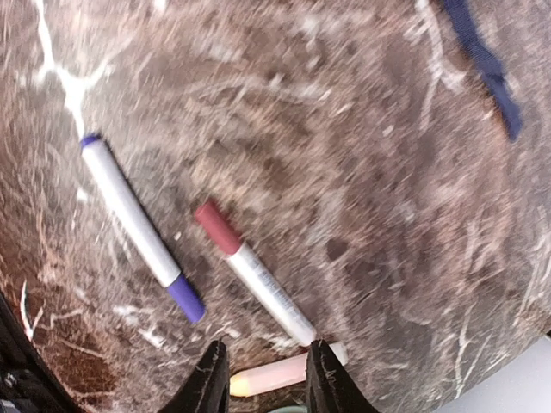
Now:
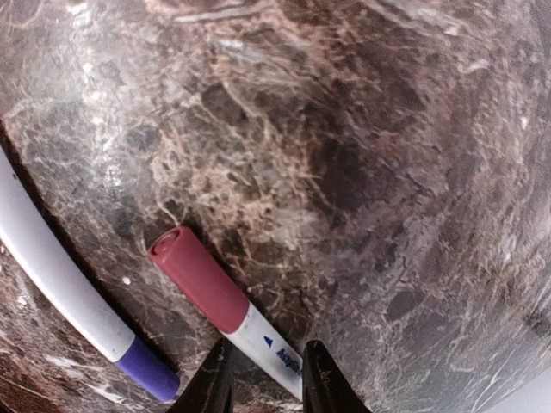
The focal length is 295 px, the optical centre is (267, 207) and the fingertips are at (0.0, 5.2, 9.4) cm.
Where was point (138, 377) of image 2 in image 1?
[180, 298]
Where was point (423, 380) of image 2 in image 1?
[381, 325]
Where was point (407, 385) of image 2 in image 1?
[369, 329]
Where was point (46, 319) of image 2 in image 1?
[121, 272]
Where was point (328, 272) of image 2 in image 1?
[280, 225]
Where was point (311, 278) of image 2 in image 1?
[271, 230]
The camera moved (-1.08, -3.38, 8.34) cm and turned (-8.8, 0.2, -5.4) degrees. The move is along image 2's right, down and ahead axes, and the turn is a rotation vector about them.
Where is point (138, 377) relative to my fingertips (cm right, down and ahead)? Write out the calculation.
Match in image 1: (180, 298)
Lens distortion: too large to triangulate
Estimated depth ≈ 8.1 cm
Right of the camera ≈ -4.4 cm
Down from the camera ≈ 5.7 cm
Offset = (right, down, depth) - fingertips = (-4.4, 5.7, 8.1) - (0.0, 5.2, 9.4) = (-4.4, 0.5, -1.3) cm
If I closed now, would that point be between the fingertips? maybe
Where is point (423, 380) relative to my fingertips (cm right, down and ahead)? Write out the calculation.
Match in image 1: (381, 325)
Lens distortion: too large to triangulate
Estimated depth ≈ 13.7 cm
Right of the camera ≈ 9.2 cm
Down from the camera ≈ 10.3 cm
Offset = (right, down, depth) - fingertips = (9.2, 10.3, 13.7) - (0.0, 5.2, 9.4) = (9.2, 5.1, 4.3) cm
If I closed now, would that point be between the fingertips? no
